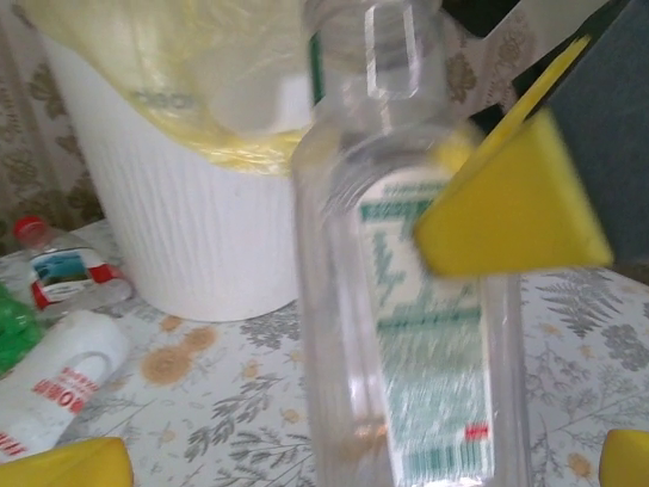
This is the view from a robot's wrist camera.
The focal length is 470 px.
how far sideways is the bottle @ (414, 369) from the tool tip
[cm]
1.3 cm right
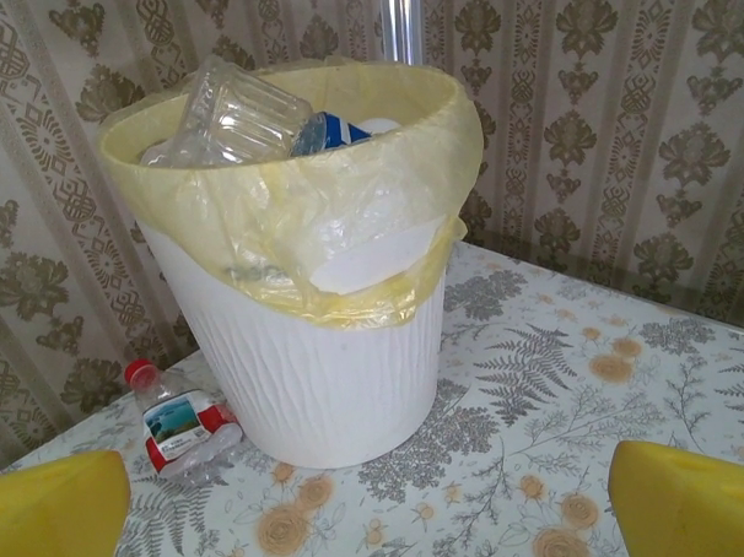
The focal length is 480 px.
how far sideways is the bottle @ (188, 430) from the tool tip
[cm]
16.3 cm left
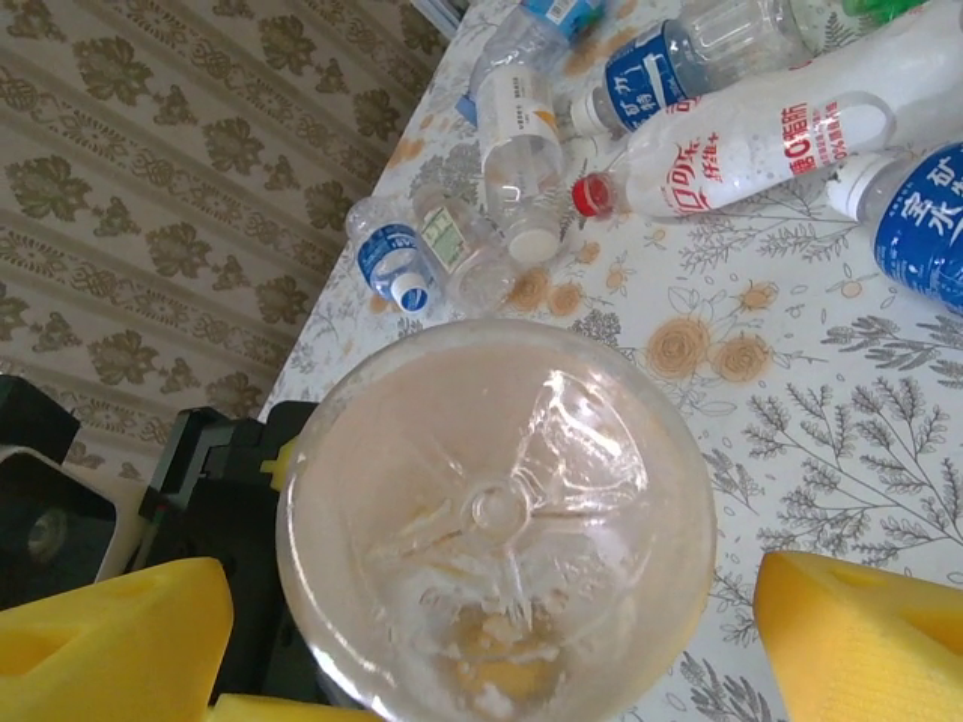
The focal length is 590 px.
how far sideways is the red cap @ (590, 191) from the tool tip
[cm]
7.8 cm right
